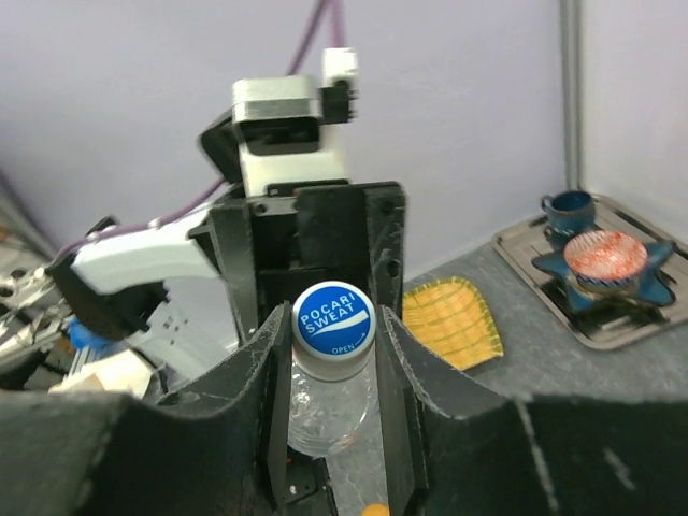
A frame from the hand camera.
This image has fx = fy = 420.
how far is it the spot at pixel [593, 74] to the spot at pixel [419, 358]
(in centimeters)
89.1cm.
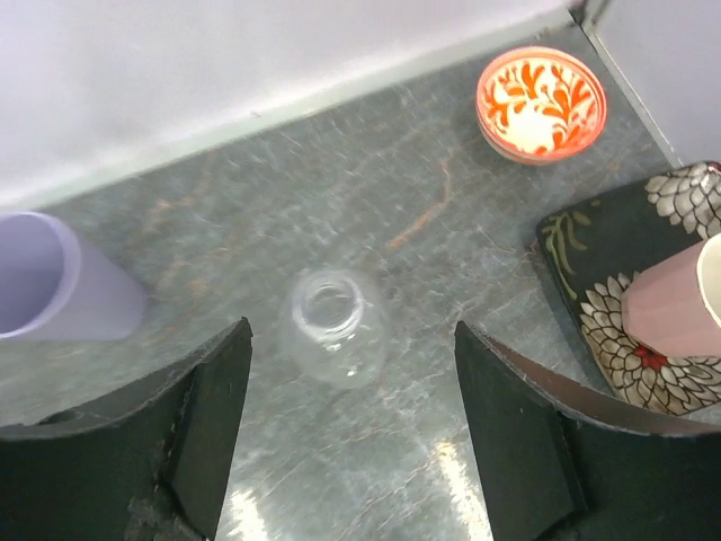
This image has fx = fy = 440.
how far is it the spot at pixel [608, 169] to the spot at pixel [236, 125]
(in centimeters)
38.4cm.
